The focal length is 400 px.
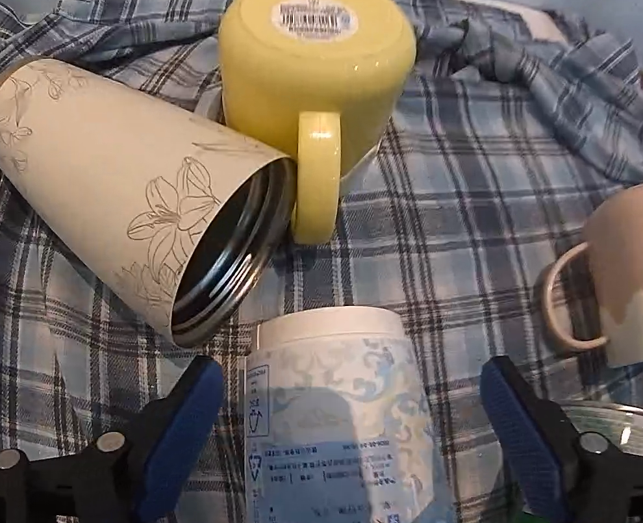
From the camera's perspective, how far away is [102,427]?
15.5cm

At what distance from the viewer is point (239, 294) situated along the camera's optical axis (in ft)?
0.634

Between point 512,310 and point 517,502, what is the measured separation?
111 mm

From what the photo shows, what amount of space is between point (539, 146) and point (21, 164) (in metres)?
0.330

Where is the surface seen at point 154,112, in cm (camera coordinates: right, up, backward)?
(-6.7, 5.8, -14.1)

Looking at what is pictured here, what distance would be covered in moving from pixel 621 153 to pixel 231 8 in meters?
0.318

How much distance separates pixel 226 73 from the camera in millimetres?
156

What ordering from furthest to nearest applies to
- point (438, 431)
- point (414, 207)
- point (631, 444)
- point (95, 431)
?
point (414, 207) > point (438, 431) > point (95, 431) > point (631, 444)

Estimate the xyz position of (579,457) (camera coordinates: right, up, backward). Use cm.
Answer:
(5.1, -4.1, -6.2)

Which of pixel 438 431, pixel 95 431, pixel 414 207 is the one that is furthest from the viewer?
pixel 414 207

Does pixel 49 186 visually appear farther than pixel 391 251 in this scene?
No

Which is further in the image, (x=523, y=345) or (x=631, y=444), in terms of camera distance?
(x=523, y=345)

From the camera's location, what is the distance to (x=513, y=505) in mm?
166

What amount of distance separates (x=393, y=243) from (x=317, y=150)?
8.9 cm

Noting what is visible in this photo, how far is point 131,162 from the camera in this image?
0.126 metres

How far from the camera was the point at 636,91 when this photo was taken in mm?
269

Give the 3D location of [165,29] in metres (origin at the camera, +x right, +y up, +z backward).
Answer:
(-0.112, 0.161, -0.231)

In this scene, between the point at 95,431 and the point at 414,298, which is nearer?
the point at 95,431

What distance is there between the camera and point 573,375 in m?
0.202

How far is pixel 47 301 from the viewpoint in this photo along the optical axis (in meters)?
0.167

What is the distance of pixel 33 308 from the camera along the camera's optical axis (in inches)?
7.08

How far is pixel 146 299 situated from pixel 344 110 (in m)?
0.103

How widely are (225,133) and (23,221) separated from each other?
15.7 centimetres
